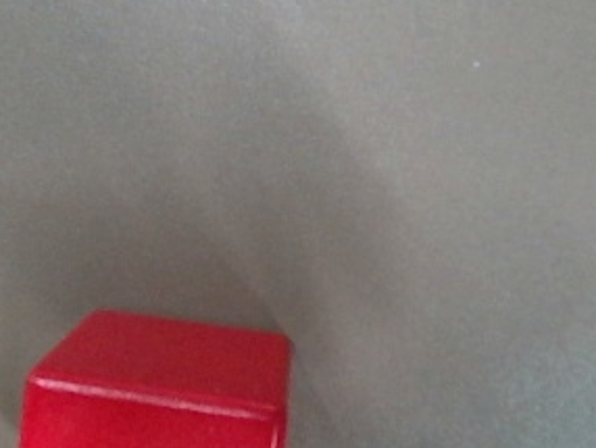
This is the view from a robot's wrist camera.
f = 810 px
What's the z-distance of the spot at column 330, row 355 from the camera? 197 millimetres
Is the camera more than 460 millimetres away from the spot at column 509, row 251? no
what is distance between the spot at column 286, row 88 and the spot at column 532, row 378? 91 millimetres
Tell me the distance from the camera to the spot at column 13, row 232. 193 millimetres
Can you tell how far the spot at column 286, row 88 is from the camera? 187 millimetres
